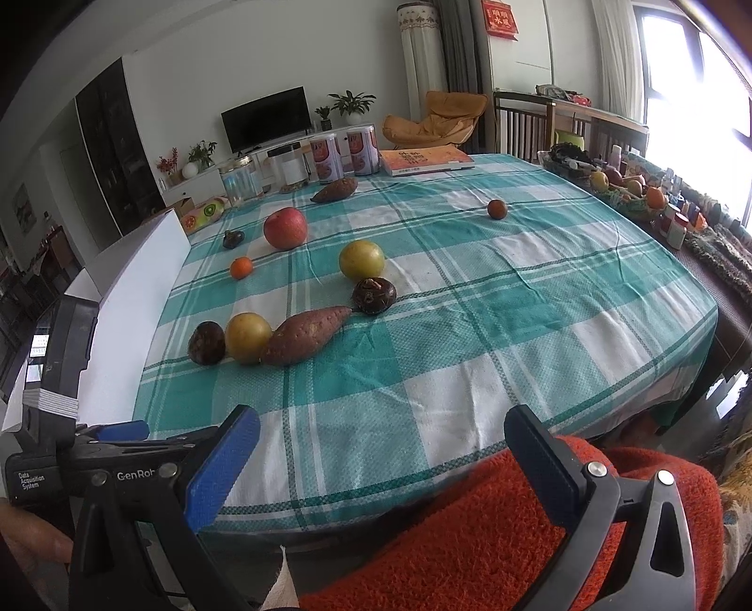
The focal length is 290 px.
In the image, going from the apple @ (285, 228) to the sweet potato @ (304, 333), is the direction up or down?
Down.
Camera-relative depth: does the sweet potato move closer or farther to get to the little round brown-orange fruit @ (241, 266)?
Farther.
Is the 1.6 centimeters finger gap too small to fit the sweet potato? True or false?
True.
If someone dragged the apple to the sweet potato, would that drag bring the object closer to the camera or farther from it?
Closer.
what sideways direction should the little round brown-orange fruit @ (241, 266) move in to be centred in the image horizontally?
Right.
